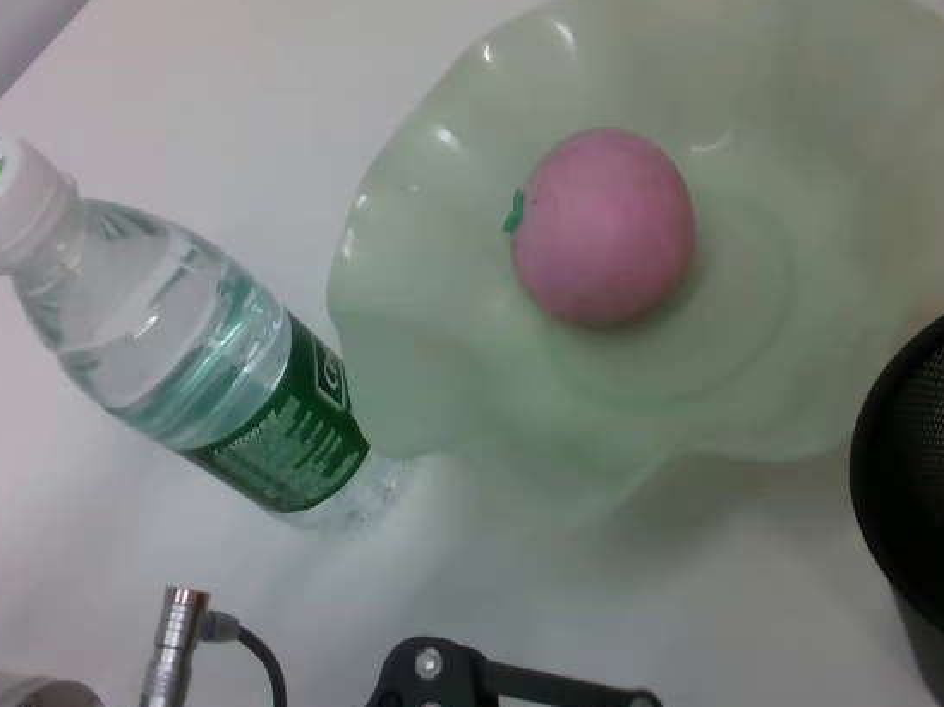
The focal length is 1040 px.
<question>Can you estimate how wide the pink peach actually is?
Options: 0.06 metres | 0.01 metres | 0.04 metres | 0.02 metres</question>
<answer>0.06 metres</answer>
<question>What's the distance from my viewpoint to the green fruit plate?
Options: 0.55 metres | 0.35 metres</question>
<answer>0.35 metres</answer>
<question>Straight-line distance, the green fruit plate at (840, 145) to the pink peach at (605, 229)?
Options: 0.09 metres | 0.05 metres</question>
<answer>0.09 metres</answer>
